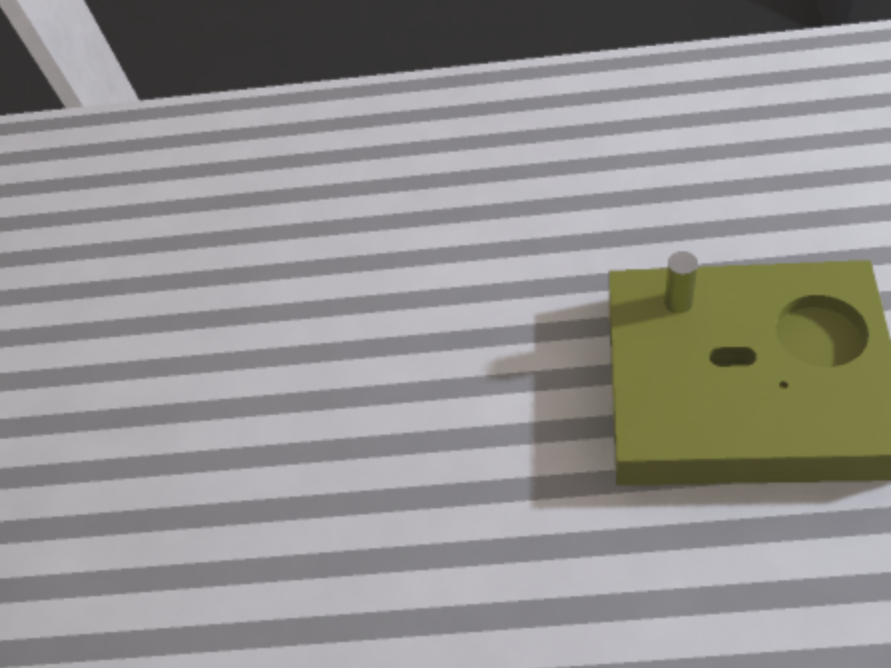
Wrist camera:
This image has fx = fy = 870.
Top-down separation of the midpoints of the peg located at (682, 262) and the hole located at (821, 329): 82 millimetres
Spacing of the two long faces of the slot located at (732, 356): 13 millimetres
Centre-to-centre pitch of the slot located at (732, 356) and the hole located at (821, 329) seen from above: 54 millimetres
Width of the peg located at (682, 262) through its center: 17 millimetres
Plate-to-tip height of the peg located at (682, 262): 35 millimetres
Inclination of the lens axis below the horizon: 52°
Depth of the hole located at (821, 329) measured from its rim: 11 millimetres
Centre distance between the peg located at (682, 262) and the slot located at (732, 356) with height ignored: 49 millimetres
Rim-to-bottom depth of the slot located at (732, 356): 16 millimetres
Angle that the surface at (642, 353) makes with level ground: 0°
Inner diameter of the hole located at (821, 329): 51 millimetres
